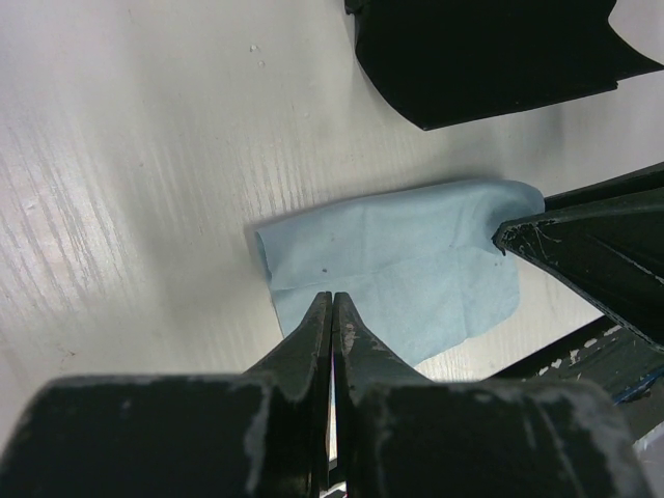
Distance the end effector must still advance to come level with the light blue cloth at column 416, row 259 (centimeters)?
4.2 centimetres
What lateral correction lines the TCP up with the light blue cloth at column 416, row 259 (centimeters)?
4.1 centimetres to the right
